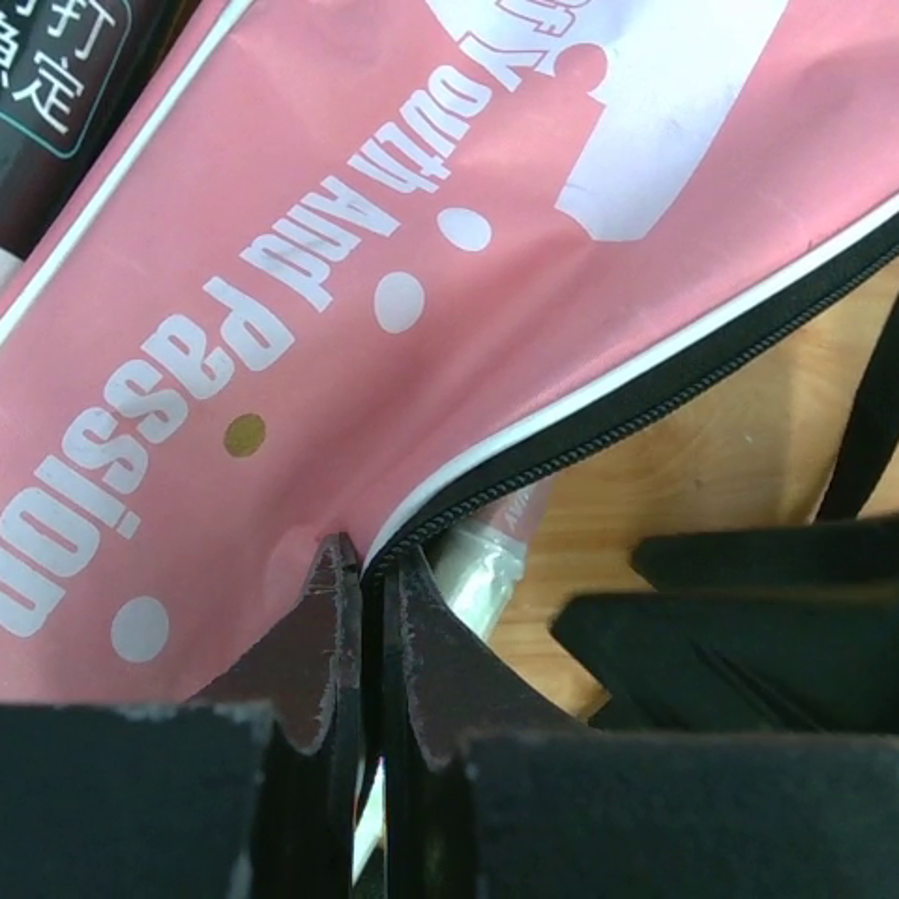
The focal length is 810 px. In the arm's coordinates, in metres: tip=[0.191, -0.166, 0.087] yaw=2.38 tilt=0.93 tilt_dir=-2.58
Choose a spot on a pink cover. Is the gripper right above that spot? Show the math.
Pink cover: pixel (457, 197)
Going straight down, the gripper lands at: (333, 537)
Gap right in the picture ≈ 0.018 m
Gap up in the picture ≈ 0.070 m
Picture right, in the arm's axes = (cos(yaw), sin(yaw)) = (cos(2.38), sin(2.38)) = (-0.724, 0.690)
Picture up, in the arm's axes = (-sin(yaw), cos(yaw)) = (-0.690, -0.724)
Move = gap right × picture right + gap up × picture up = 0.018 × (-0.724, 0.690) + 0.070 × (-0.690, -0.724) = (-0.061, -0.038) m
Goal = tip + move = (0.191, -0.166) + (-0.061, -0.038) = (0.130, -0.204) m
Length of the move = √((-0.061)² + (-0.038)²) = 0.072 m
Lined up (within 0.02 m)? 0.072 ≥ 0.02, so no
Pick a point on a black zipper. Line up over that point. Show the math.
Black zipper: pixel (707, 364)
Going straight down, the gripper lands at: (333, 537)
Gap right in the picture ≈ 0.042 m
Gap up in the picture ≈ 0.033 m
Picture right, in the arm's axes = (cos(yaw), sin(yaw)) = (cos(2.38), sin(2.38)) = (-0.724, 0.690)
Picture up, in the arm's axes = (-sin(yaw), cos(yaw)) = (-0.690, -0.724)
Move = gap right × picture right + gap up × picture up = 0.042 × (-0.724, 0.690) + 0.033 × (-0.690, -0.724) = (-0.053, 0.005) m
Goal = tip + move = (0.191, -0.166) + (-0.053, 0.005) = (0.138, -0.161) m
Length of the move = √((-0.053)² + 0.005²) = 0.053 m
Already lined up (within 0.02 m)? 0.053 ≥ 0.02, so no
